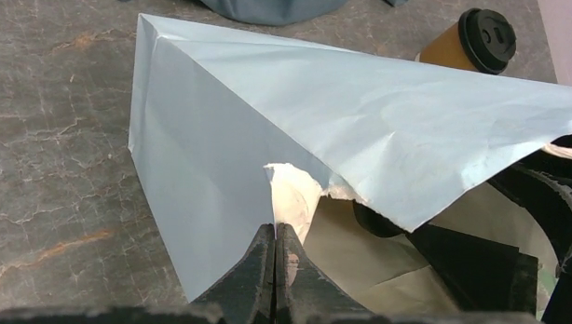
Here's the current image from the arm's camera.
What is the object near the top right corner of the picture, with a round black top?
A lidded coffee cup
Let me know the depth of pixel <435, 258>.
The camera is separated from pixel <435, 258> by 9.2 in.
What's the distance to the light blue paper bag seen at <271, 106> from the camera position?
The light blue paper bag seen at <271, 106> lies at roughly 7.0 in from the camera.
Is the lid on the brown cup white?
No, the lid on the brown cup is black.
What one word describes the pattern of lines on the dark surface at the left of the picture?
Veined
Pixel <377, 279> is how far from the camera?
The estimated depth of pixel <377, 279> from the camera is 9.6 in.
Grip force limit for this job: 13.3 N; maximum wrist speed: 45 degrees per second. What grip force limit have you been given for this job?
The grip force limit for this job is 13.3 N.
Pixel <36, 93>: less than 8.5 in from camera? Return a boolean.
False
